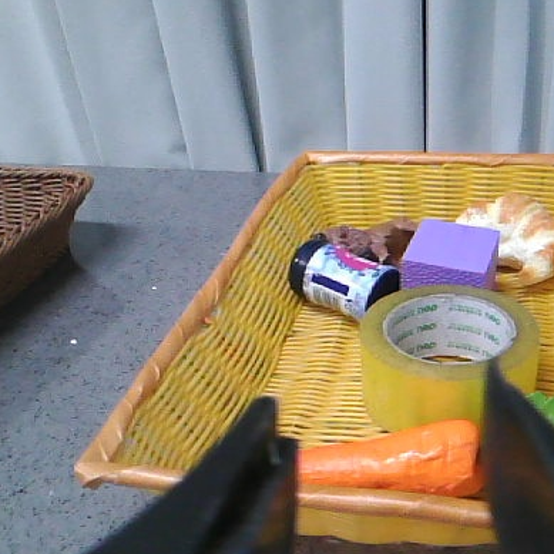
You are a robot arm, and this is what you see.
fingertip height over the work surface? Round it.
Around 23 cm

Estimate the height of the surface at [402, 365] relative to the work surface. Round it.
Around 6 cm

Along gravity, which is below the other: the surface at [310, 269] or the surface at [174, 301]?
The surface at [174, 301]

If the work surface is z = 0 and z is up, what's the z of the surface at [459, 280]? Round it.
Around 5 cm

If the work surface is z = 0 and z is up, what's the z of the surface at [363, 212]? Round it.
Around 3 cm

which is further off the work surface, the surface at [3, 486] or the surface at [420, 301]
The surface at [420, 301]

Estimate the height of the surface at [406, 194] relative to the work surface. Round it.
Around 4 cm

